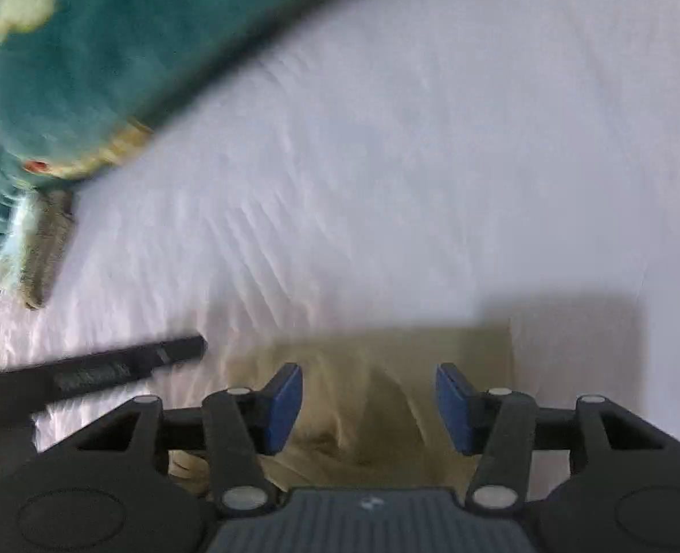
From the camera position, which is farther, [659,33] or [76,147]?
[76,147]

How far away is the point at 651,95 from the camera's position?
0.780 feet

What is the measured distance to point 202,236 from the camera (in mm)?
381

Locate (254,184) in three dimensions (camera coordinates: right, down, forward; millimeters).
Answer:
(-78, -82, 374)

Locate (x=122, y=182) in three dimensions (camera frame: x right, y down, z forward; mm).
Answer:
(-287, -122, 498)

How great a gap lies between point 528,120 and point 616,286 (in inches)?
5.48

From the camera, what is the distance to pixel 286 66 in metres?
0.427

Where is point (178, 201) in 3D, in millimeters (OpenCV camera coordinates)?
(-170, -78, 420)

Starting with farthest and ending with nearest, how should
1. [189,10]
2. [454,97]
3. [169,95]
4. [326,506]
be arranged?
[169,95] → [189,10] → [454,97] → [326,506]

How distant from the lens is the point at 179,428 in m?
0.087

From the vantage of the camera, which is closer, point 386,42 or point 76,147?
point 386,42

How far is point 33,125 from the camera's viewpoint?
18.95 inches

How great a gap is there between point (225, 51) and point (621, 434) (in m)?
0.555

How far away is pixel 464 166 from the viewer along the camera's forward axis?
286 millimetres

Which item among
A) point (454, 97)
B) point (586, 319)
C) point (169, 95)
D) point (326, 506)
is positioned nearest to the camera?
point (326, 506)

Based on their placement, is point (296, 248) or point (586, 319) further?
point (296, 248)

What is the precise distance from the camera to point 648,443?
64mm

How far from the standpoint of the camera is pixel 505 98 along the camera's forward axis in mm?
292

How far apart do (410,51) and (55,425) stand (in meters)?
0.556

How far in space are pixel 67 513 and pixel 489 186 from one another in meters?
0.283

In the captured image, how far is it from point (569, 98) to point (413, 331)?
0.692 feet

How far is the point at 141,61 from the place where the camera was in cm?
44.1

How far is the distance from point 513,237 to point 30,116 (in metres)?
0.638
